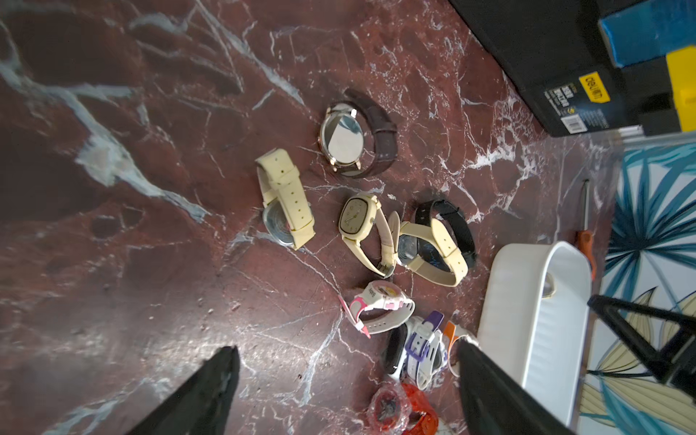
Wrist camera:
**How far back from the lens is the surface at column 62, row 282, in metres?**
0.126 m.

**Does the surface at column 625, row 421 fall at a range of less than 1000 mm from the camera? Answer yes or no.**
Yes.

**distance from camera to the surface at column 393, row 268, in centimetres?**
22.5 cm.

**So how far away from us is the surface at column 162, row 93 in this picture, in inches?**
5.6 in.

